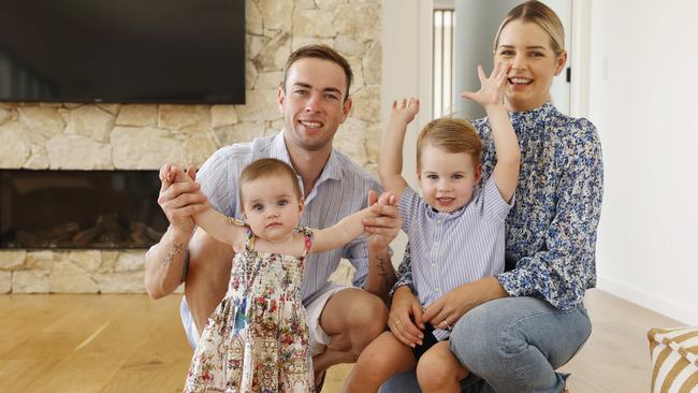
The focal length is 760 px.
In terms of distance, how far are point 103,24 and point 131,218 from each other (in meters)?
1.11

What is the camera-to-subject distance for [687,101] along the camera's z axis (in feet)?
11.4

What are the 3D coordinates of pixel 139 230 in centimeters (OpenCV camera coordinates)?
(-122, 20, 441)

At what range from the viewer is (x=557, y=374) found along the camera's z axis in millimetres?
1676

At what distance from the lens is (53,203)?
4.41 m

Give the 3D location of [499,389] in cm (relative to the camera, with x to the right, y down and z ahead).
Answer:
(32, 41, 160)

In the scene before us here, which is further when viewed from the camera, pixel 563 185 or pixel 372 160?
pixel 372 160

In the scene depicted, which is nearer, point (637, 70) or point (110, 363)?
point (110, 363)

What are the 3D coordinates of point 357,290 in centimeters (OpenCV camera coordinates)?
(2, 24, 190)

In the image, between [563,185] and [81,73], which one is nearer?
[563,185]

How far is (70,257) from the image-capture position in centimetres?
432

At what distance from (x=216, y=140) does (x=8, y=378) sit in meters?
2.10

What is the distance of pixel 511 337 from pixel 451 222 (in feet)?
1.01

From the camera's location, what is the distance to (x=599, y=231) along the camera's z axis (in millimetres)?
4598

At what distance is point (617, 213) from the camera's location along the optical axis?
4.29m

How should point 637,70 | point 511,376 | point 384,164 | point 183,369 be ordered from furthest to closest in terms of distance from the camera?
1. point 637,70
2. point 183,369
3. point 384,164
4. point 511,376

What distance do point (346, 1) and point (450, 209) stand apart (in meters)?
2.83

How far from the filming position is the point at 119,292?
4316 millimetres

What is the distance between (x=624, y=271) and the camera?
13.9 ft

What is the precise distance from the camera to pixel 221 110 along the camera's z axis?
432 cm

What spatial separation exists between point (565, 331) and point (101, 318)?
251 centimetres

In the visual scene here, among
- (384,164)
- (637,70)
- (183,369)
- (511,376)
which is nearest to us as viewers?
(511,376)

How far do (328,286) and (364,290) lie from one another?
17 cm
